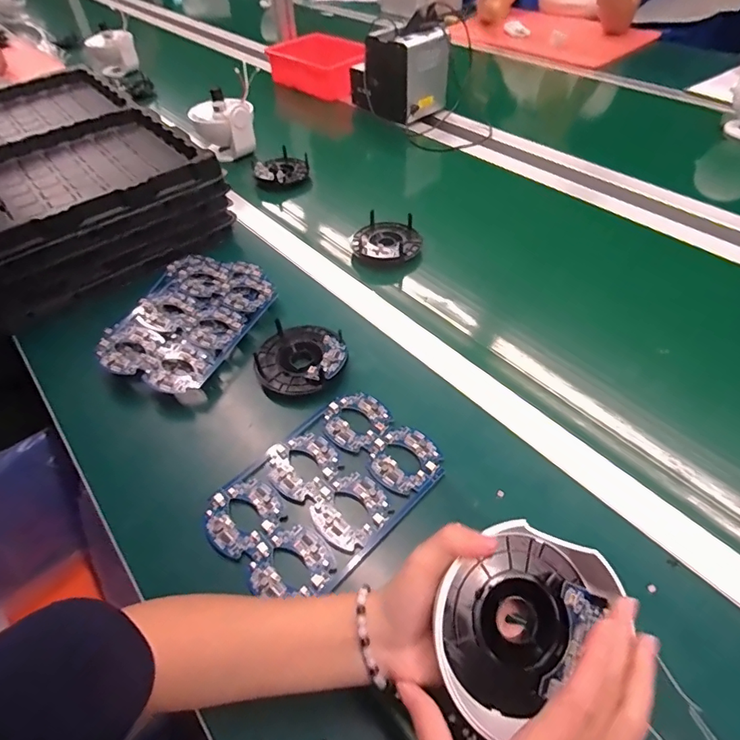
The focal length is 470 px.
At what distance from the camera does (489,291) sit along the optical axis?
115.2 centimetres

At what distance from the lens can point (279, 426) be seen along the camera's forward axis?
0.476 m

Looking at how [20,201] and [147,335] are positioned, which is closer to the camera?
[147,335]

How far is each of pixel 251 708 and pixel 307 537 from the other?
121mm

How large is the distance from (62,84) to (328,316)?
0.792 metres

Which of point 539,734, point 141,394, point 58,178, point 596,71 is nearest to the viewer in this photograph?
point 539,734

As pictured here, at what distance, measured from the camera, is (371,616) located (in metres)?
0.282

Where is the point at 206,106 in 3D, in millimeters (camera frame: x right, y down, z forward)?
(-300, -484, 858)

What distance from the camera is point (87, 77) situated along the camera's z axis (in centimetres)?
90.8

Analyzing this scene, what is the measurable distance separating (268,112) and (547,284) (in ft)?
3.266

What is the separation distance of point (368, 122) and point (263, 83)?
51.1 centimetres

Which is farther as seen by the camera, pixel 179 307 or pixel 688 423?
pixel 688 423

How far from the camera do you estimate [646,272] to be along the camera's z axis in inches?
36.91

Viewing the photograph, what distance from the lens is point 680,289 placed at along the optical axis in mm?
901

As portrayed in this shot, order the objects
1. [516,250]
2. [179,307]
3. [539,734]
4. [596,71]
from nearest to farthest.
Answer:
[539,734], [179,307], [516,250], [596,71]

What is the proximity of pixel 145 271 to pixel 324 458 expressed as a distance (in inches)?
16.01

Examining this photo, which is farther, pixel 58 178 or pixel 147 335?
pixel 58 178

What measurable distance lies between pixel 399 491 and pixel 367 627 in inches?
5.98

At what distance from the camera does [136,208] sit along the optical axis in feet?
1.976

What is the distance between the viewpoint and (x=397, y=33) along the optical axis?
94.0 cm

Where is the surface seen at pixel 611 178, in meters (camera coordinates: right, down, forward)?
(0.459, -0.362, 0.886)

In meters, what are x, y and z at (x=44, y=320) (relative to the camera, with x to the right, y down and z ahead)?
(-0.420, -0.063, 0.603)

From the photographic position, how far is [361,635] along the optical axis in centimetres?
27.7
